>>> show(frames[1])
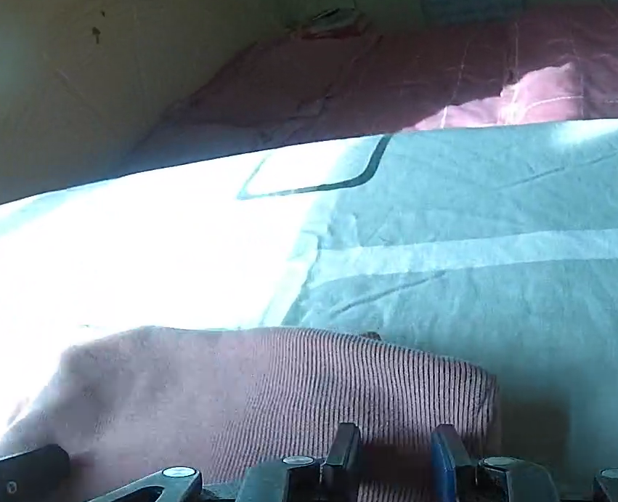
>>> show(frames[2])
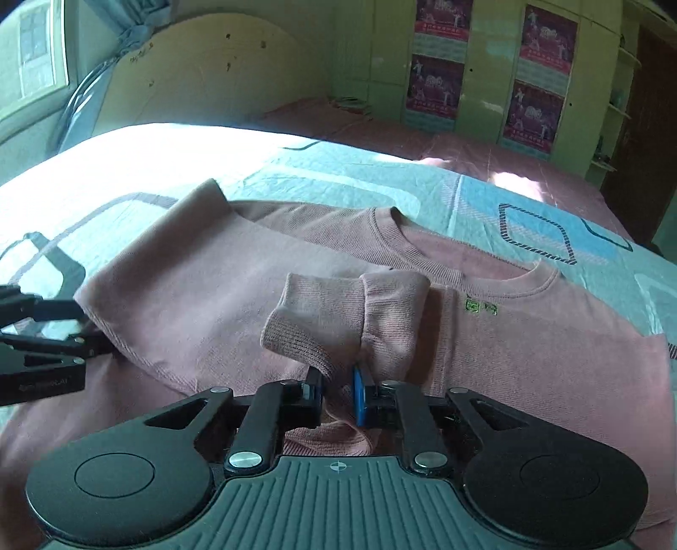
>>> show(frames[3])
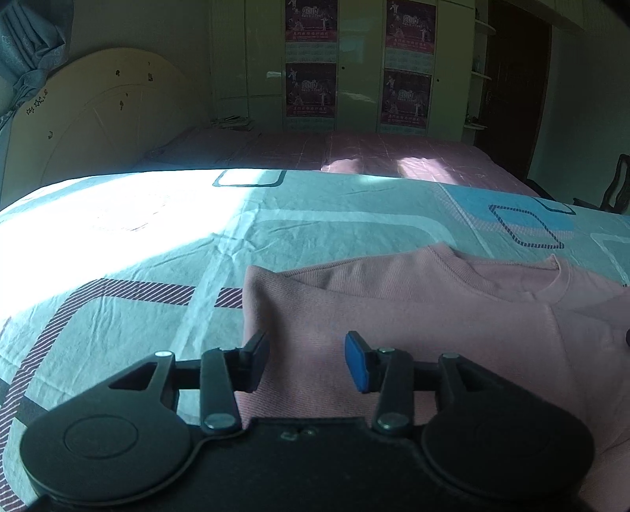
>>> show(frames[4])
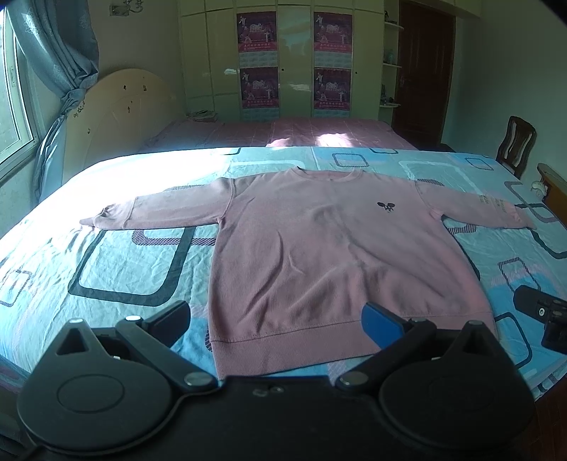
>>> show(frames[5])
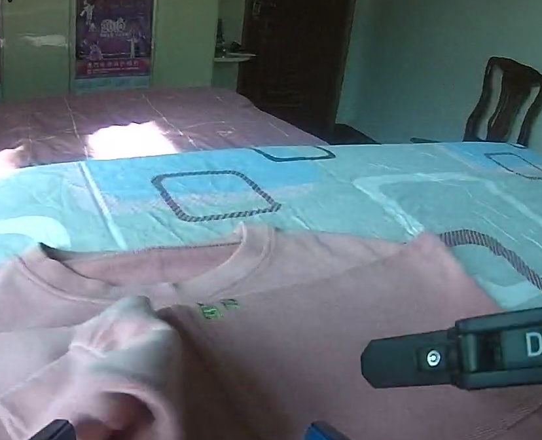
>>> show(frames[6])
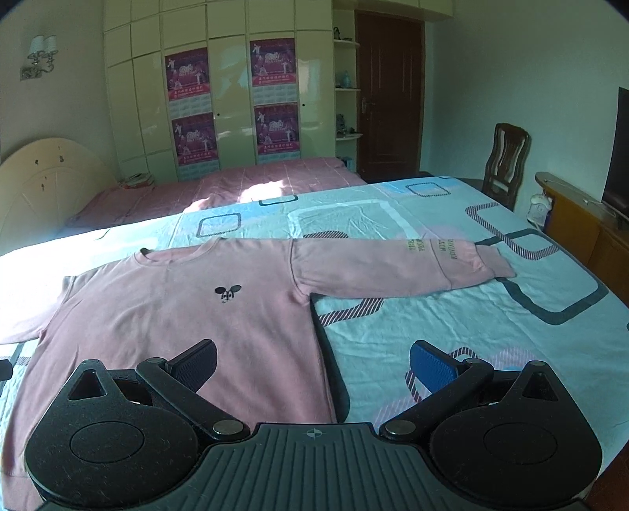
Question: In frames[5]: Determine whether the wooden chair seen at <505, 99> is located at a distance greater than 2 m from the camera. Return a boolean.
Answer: true

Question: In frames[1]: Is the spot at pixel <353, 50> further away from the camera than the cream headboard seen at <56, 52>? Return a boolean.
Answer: true

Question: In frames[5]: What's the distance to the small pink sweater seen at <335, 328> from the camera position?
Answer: 0.320 m

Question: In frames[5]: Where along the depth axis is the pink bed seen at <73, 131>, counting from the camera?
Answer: 1.352 m

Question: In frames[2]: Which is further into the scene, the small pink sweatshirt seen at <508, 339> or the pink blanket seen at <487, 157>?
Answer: the pink blanket

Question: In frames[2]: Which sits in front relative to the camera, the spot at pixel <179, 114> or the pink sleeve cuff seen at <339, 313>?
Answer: the pink sleeve cuff seen at <339, 313>

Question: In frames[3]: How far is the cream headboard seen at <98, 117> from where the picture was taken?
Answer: 0.868 m

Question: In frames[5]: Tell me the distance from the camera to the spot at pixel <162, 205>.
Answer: 0.448 m

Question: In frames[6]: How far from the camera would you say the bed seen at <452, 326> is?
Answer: 0.373 m

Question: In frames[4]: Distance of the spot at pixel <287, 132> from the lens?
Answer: 1.759 m

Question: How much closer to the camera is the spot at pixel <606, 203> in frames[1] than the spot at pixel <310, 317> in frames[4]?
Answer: 0.110 m

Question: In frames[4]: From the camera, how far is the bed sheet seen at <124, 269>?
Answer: 0.448 m

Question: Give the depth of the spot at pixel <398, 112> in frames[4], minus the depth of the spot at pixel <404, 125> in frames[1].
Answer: 1.814 m

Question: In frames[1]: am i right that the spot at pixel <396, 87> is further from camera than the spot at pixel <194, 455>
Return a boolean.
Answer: true

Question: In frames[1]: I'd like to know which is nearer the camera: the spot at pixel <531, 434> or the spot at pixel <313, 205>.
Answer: the spot at pixel <531, 434>

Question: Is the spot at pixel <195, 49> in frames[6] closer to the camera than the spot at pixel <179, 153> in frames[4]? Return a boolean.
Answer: false

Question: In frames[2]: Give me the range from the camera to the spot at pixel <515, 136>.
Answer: 1.856 m

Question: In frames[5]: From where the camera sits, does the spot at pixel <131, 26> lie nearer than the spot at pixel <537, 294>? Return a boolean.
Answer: false

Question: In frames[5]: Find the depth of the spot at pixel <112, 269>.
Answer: 0.330 m

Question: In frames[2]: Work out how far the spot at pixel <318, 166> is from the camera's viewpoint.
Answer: 0.429 m

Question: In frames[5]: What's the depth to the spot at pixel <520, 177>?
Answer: 0.727 m

